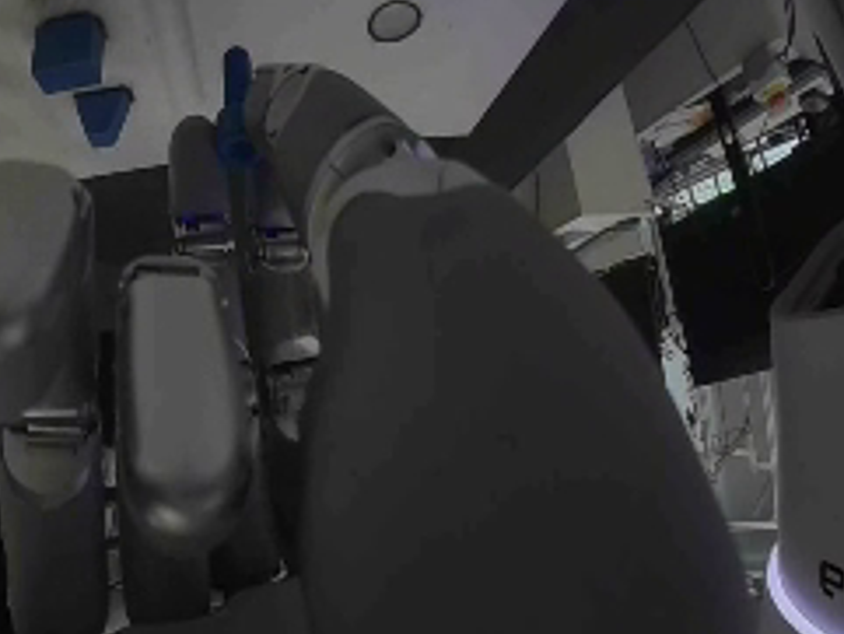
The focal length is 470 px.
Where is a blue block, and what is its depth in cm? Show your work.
Pixel: (71, 47)
Endpoints: (68, 15), (68, 92)
Apparent size = 92 - 15 = 77 px
True size ~ 2.1 cm
Depth = focal length * true size / apparent size = 470 * 2.1 / 77 = 12.8 cm
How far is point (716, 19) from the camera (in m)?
0.721
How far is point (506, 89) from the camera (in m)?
0.254
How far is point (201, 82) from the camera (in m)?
0.189
